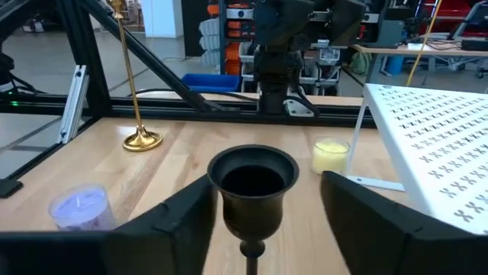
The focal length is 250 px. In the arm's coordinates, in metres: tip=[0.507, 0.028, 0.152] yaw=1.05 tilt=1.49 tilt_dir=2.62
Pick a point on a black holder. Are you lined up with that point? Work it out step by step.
Black holder: at (253, 170)
Where the gripper would land if lowered vertically: (269, 181)
Gap right in the picture ≈ -0.007 m
Gap up in the picture ≈ -0.005 m, ignoring height (the point only appears above the landing spot because of the viewpoint)
Picture right, in the arm's axes = (cos(yaw), sin(yaw)) = (cos(1.05), sin(1.05)) = (0.498, 0.867)
Picture up, in the arm's axes = (-sin(yaw), cos(yaw)) = (-0.867, 0.498)
Move = gap right * picture right + gap up * picture up = -0.007 * (0.498, 0.867) + (-0.005) * (-0.867, 0.498) = (0.001, -0.009) m
Goal = tip + move = (0.507, 0.028) + (0.001, -0.009) = (0.508, 0.019) m
Length of the move = sqrt(0.001^2 + (-0.009)^2) = 0.009 m
Lined up (within 0.02 m)? 0.009 < 0.02, so yes
